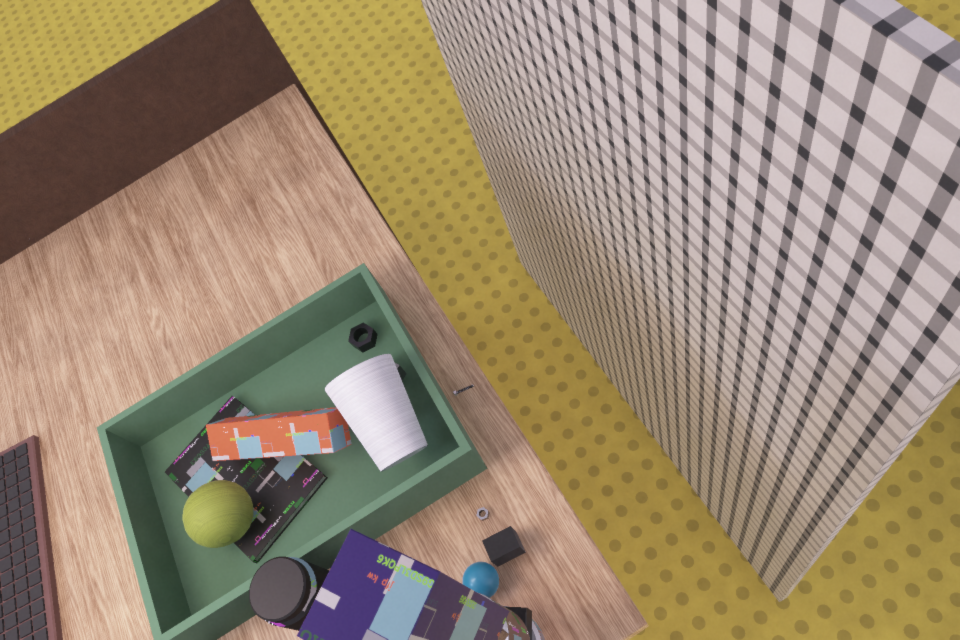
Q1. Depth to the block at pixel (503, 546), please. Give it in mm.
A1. Depth: 815 mm.

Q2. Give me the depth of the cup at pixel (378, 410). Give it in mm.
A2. The camera is 833 mm from the cup at pixel (378, 410).

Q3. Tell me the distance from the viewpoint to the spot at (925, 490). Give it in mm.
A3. Looks like 1584 mm.

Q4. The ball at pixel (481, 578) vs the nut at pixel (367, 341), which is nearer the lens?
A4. The ball.

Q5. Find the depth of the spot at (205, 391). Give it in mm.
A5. That's 1004 mm.

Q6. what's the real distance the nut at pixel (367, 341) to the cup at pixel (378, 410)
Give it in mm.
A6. I'd say 178 mm.

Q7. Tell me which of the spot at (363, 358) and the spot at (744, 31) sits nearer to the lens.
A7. The spot at (744, 31), by the look of it.

